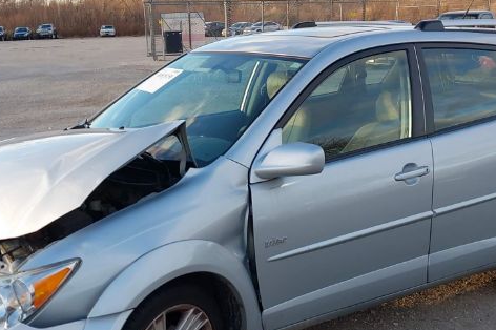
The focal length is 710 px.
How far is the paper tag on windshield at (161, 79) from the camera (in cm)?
453.5
